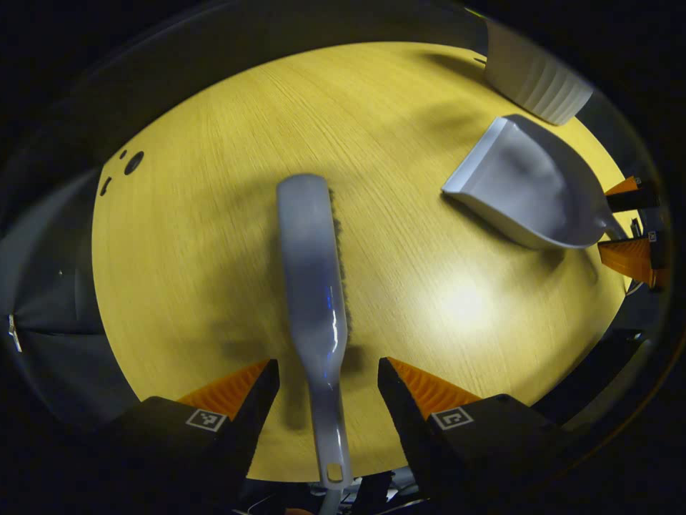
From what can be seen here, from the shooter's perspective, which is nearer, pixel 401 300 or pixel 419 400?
pixel 419 400

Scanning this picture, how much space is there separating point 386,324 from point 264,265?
0.353ft

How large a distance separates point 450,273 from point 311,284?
11.3 centimetres

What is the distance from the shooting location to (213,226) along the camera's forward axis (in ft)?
0.58

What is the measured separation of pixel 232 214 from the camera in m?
0.18

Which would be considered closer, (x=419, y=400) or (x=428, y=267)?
(x=419, y=400)

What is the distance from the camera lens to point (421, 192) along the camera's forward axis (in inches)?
7.17

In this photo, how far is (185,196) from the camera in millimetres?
180

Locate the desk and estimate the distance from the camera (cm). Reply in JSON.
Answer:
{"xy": [192, 286], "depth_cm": 17.3}

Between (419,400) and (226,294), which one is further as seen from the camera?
(226,294)

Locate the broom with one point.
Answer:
(309,272)

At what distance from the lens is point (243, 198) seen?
17.9 cm

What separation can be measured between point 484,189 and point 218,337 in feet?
0.92

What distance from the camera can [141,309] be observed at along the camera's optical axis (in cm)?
17.2

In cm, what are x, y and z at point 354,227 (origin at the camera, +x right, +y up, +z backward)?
(0.9, 2.7, -17.8)

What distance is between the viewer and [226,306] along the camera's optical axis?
6.68 inches

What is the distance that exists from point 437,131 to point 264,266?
226 mm

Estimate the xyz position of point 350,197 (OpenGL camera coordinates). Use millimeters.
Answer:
(7, 56, -181)

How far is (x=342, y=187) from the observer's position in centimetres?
18.2
